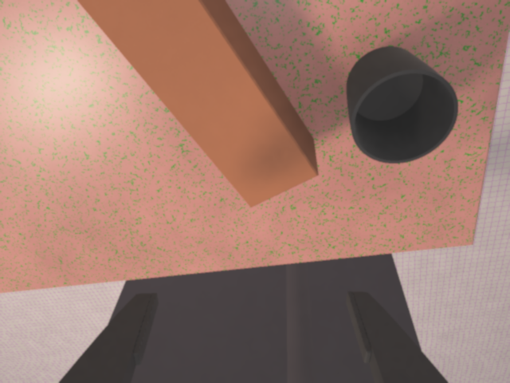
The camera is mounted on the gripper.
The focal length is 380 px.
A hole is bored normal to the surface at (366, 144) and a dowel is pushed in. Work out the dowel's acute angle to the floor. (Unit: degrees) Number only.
4

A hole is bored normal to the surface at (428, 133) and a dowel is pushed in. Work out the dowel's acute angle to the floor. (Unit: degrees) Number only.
4

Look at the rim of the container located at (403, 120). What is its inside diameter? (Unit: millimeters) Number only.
43

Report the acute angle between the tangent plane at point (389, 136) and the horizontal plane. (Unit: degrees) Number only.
85

